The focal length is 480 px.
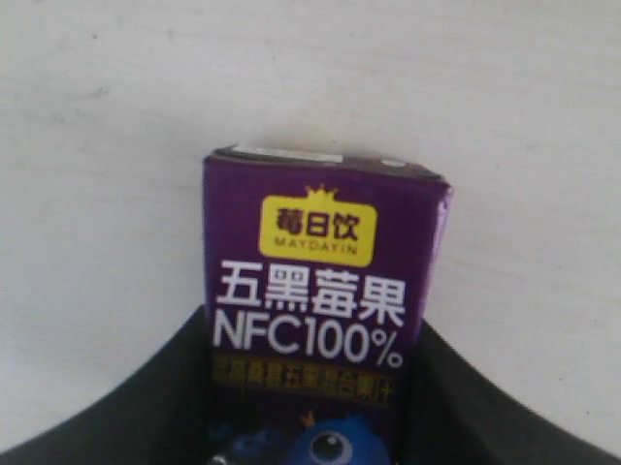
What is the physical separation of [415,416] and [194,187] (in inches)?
3.01

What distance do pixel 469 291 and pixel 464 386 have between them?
0.048 m

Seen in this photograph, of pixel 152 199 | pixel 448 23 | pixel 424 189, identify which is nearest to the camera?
pixel 424 189

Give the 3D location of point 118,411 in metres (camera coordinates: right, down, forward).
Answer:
(-0.028, 0.029, 0.071)

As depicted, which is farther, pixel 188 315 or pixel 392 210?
pixel 188 315

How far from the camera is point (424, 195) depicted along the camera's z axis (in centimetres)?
8.8

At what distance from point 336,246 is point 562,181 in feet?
0.201

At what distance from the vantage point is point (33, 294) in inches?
5.55

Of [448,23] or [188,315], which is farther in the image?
[188,315]

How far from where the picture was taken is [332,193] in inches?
3.50

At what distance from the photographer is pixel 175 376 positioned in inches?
3.19

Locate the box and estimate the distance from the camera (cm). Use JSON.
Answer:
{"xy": [310, 290], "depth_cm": 9.3}

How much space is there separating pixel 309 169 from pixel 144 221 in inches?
2.46

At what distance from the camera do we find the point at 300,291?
0.093 meters

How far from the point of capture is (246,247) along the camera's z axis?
0.091 m

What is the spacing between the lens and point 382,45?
0.111 m

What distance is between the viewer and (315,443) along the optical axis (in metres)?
0.094

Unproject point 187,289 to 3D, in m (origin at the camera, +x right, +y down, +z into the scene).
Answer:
(-0.034, 0.022, 0.135)
